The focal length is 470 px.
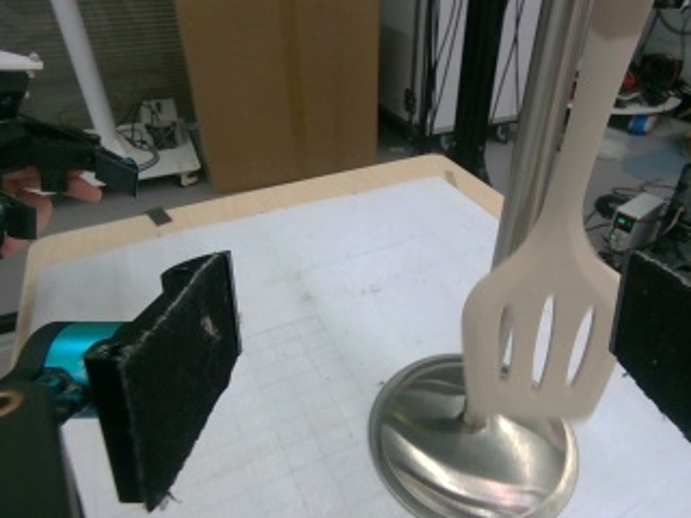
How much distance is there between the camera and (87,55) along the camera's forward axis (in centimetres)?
194.2

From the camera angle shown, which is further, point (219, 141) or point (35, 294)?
point (219, 141)

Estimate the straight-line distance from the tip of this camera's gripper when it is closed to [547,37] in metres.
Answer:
0.126

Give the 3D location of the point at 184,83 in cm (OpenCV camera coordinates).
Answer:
(-78.4, -86.4, 234.9)

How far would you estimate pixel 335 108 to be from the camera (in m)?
1.990

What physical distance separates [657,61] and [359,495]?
10.958 feet

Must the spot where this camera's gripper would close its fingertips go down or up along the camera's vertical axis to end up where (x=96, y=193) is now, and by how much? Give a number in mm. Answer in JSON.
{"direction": "up", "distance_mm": 62}

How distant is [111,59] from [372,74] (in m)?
1.200

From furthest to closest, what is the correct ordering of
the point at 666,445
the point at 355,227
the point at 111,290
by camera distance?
the point at 355,227, the point at 111,290, the point at 666,445

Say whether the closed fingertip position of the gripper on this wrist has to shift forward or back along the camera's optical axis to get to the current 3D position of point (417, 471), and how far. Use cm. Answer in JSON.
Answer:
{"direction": "forward", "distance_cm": 19.9}

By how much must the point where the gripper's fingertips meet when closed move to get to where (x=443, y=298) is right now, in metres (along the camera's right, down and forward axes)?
(0.081, 0.033, 0.347)

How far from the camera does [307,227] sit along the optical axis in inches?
22.53

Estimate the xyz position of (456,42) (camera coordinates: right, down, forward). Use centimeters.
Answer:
(33.8, -65.7, 139.6)

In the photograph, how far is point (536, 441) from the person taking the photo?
12.60 inches

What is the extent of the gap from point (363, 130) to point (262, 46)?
21.60 inches

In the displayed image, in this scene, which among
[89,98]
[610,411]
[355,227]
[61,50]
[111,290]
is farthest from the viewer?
[61,50]

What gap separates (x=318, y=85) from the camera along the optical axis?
1.913 metres

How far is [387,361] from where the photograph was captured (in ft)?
1.300

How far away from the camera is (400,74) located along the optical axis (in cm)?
226.1

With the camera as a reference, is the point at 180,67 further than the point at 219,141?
Yes

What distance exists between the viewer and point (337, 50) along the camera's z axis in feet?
6.107

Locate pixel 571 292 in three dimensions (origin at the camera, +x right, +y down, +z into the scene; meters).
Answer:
(0.111, 0.016, 0.222)

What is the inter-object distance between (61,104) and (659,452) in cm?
269.3

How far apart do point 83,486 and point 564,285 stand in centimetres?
32.5

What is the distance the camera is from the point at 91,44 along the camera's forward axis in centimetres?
212.4

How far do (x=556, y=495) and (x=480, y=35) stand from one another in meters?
1.155

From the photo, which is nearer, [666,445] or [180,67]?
[666,445]
